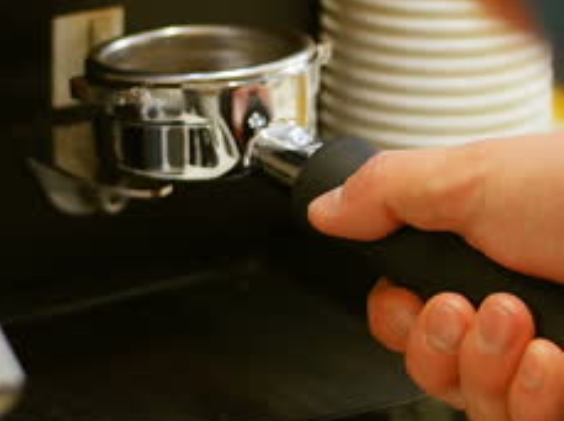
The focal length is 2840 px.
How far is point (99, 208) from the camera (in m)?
0.95
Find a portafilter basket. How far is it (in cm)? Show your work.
Location: (195, 97)
Opposite edges: (94, 121), (318, 70)
Apparent size = sqrt((318 - 94)^2 + (121 - 70)^2) = 230 px
Physical size ≈ 7.2 cm
Distance from the camera = focal length * physical size / apparent size = 2840 * 7.2 / 230 = 88.9 cm
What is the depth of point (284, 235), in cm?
98.2
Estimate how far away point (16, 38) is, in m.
0.92
